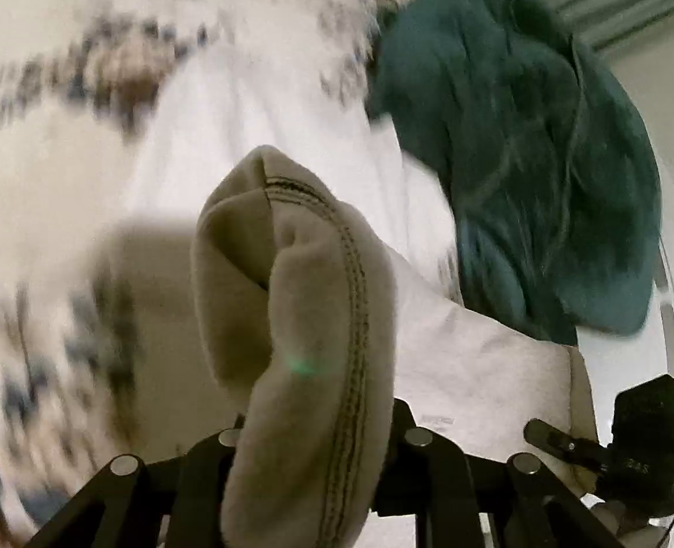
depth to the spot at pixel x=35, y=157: 19.3 cm
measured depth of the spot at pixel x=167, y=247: 24.7 cm
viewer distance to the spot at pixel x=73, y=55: 22.1 cm
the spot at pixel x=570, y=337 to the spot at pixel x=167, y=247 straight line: 78.4 cm
